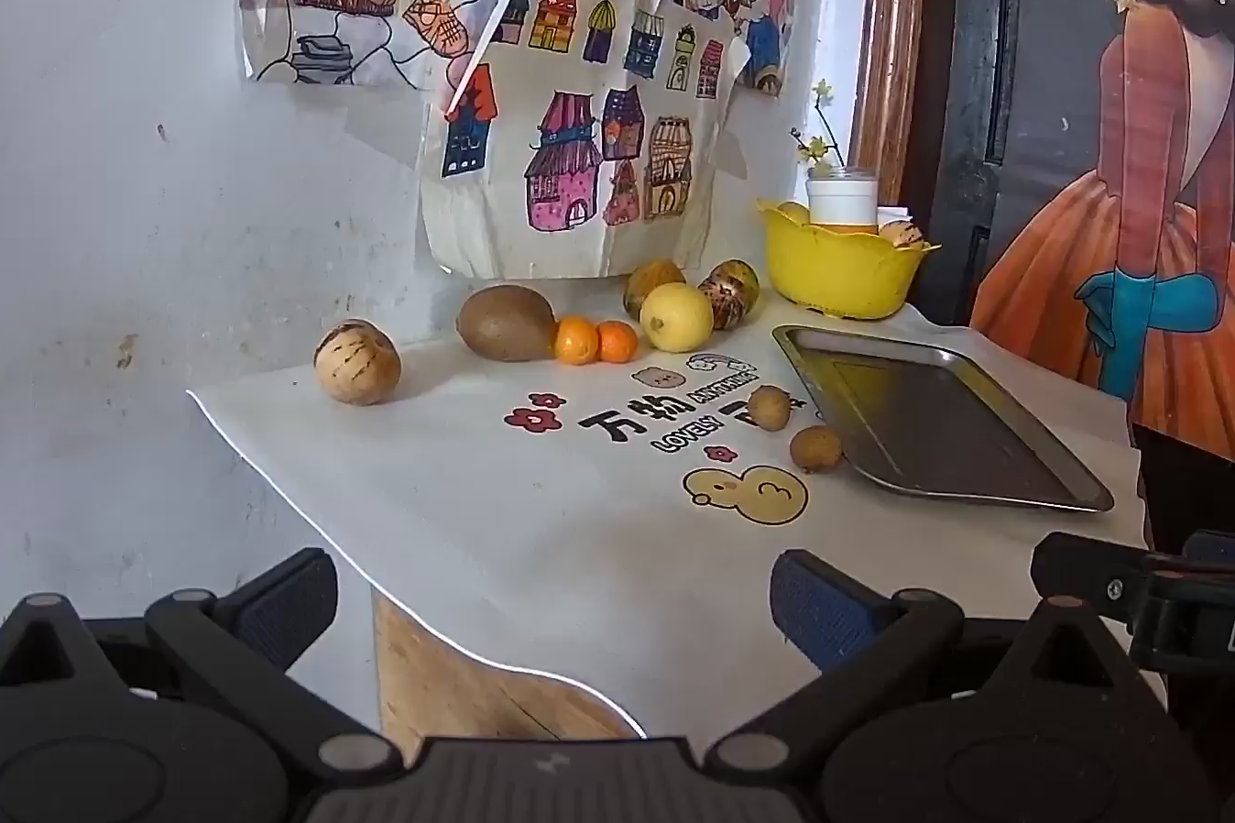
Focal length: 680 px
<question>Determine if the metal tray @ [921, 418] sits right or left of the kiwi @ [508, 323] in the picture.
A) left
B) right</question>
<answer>B) right</answer>
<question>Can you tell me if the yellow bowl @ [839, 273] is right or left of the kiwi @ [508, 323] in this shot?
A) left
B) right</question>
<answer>B) right</answer>
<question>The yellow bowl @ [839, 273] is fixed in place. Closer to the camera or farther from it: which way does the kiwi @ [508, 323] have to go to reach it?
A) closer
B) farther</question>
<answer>B) farther</answer>
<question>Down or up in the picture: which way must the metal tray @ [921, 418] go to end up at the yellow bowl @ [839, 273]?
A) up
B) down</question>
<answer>A) up</answer>
